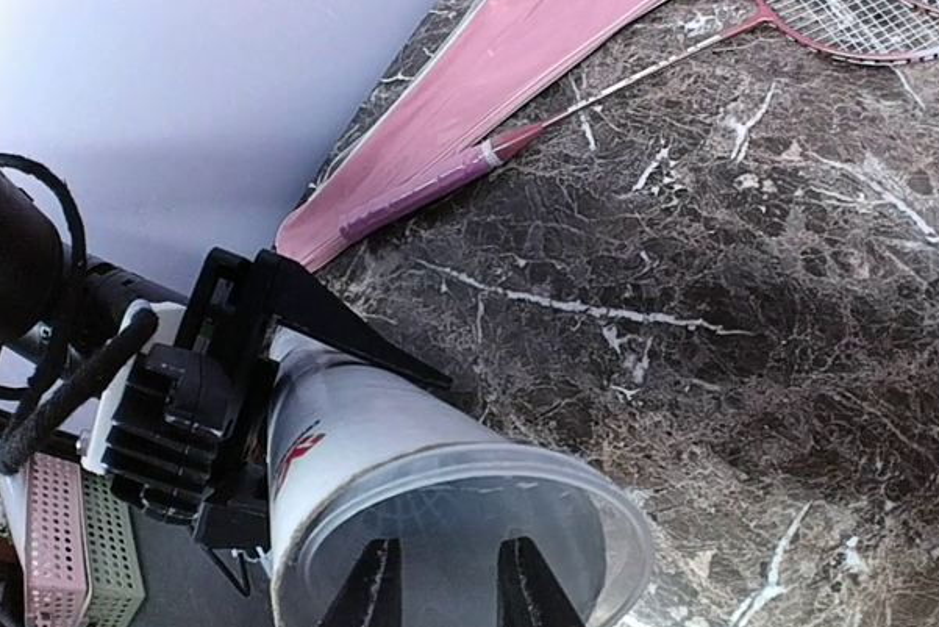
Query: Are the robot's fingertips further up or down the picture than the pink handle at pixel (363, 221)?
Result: down
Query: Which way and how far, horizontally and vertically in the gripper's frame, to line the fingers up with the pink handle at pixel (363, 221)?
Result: left 8.1 cm, down 6.9 cm
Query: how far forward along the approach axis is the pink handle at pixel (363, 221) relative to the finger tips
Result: 41.1 cm
